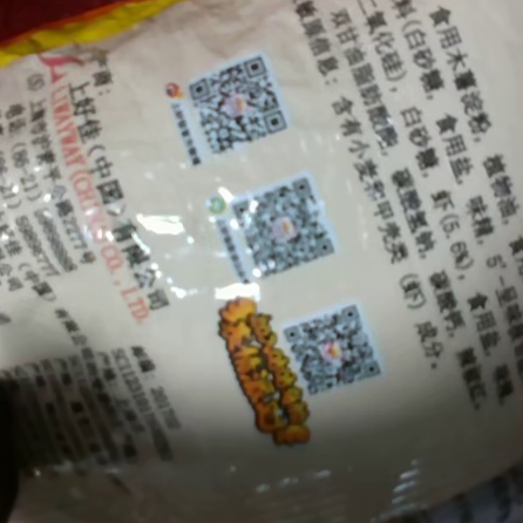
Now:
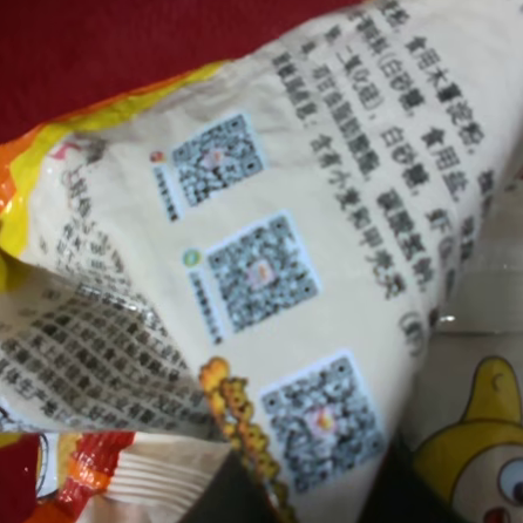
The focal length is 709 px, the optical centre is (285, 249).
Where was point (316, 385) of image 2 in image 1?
moved
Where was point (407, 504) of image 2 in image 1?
on the gripper
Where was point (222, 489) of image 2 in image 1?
on the gripper
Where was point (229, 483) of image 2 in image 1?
on the gripper
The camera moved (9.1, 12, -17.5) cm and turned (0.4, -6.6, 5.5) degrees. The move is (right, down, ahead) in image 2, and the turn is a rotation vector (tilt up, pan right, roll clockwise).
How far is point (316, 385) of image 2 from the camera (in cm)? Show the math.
Match in image 1: it moved, so can't triangulate
Depth by eye: about 7.5 cm
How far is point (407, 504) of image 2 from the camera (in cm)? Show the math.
Match in image 1: it moves with the camera, so can't triangulate
Depth by eye: about 8.0 cm
